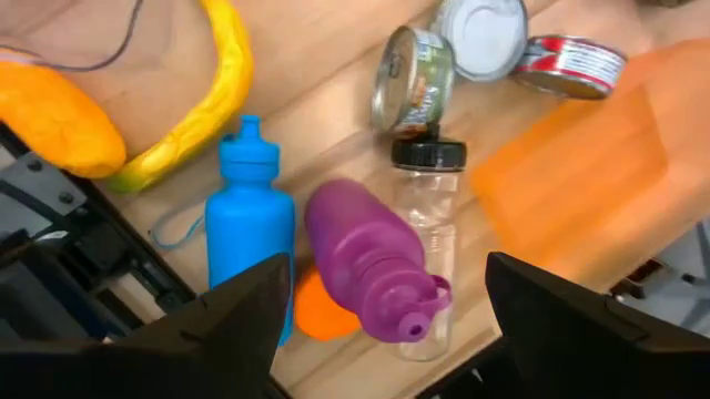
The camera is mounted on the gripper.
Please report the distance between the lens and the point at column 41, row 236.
24.6 centimetres
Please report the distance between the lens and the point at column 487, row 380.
46.5 centimetres
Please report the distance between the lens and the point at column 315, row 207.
31.2 centimetres
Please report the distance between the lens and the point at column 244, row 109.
31.6 centimetres
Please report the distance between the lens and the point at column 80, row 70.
28.1 centimetres
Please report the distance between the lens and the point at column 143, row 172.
28.0 centimetres
